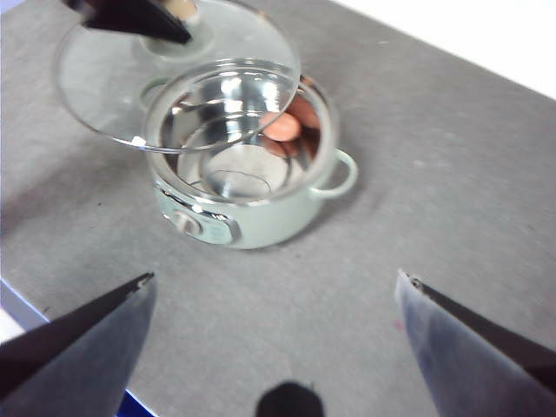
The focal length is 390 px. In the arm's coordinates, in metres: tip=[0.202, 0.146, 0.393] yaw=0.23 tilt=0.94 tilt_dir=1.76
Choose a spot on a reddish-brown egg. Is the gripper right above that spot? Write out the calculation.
Reddish-brown egg: pixel (283, 126)
Where the gripper would land: (264, 405)
Gap right in the picture ≈ 0.014 m
Gap up in the picture ≈ 0.346 m
Picture right, in the arm's axes = (cos(yaw), sin(yaw)) = (cos(0.23), sin(0.23)) = (0.974, 0.228)
Picture up, in the arm's axes = (-sin(yaw), cos(yaw)) = (-0.228, 0.974)
Move = gap right * picture right + gap up * picture up = 0.014 * (0.974, 0.228) + 0.346 * (-0.228, 0.974) = (-0.065, 0.340) m
Goal = tip + move = (0.202, 0.146) + (-0.065, 0.340) = (0.137, 0.486) m
Distance to move = sqrt((-0.065)^2 + 0.340^2) = 0.346 m
Lined up (within 0.02 m)? 0.346 >= 0.02, so no
